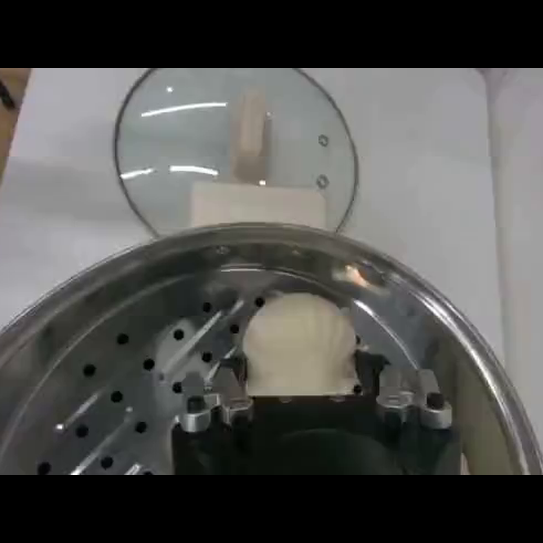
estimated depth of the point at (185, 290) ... 23.2 centimeters
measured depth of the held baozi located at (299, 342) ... 18.5 centimeters
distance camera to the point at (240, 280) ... 23.4 centimeters
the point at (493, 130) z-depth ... 52.2 centimeters
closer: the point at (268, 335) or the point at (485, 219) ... The point at (268, 335)
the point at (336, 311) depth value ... 19.9 centimeters
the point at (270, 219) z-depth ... 21.1 centimeters
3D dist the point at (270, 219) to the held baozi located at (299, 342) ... 7.3 centimeters
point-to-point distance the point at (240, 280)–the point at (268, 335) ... 5.6 centimeters
